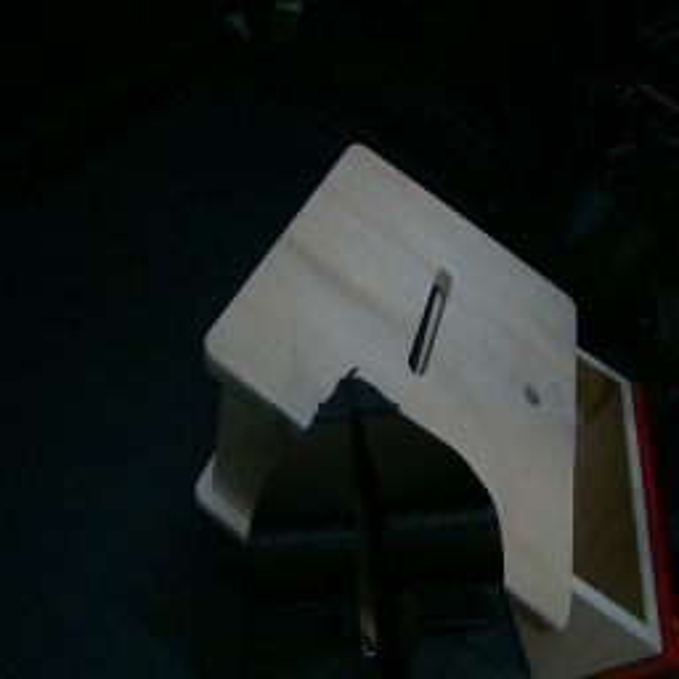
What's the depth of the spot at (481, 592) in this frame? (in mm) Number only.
73

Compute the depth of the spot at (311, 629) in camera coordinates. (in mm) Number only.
71

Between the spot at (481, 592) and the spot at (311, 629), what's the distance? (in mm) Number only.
30

